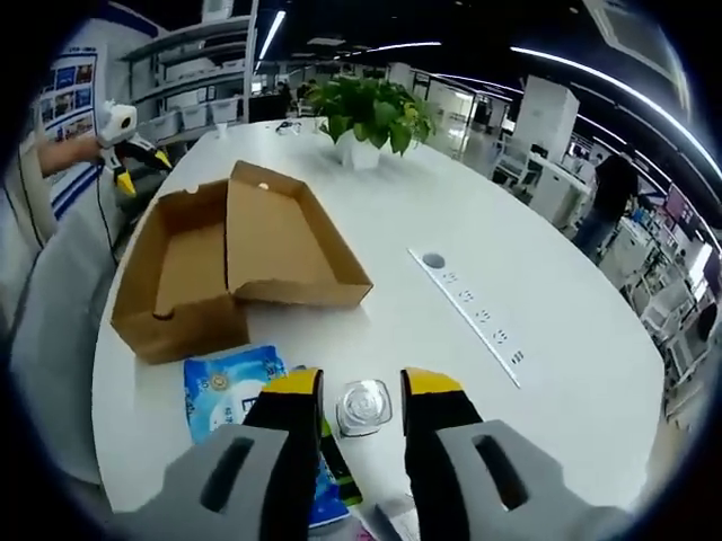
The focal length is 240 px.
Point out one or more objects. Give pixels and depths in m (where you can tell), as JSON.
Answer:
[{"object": "blue soft packet", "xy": [226, 389], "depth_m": 0.169}, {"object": "clear-capped white bottle", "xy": [363, 406]}, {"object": "box", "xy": [181, 276], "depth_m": 0.300}]

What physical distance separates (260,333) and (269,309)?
0.123 feet

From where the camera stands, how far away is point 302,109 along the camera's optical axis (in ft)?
14.587

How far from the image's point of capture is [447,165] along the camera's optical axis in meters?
0.860

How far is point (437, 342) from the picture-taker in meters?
0.280

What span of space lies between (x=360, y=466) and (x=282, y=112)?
3.165m

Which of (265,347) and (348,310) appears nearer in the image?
(265,347)

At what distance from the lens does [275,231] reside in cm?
32.6

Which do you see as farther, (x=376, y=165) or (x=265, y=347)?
(x=376, y=165)

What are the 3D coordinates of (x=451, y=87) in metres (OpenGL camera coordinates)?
(2.236, 4.456, -4.366)

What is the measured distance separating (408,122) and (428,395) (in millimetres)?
659

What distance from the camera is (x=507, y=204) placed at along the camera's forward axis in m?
0.661

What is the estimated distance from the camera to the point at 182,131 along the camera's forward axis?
1.614m

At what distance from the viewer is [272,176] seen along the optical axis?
0.418 meters

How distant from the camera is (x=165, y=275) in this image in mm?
295

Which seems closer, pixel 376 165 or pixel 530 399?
pixel 530 399

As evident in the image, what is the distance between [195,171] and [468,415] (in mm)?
924

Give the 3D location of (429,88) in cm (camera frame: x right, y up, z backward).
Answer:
(172.2, 455.2, -466.0)
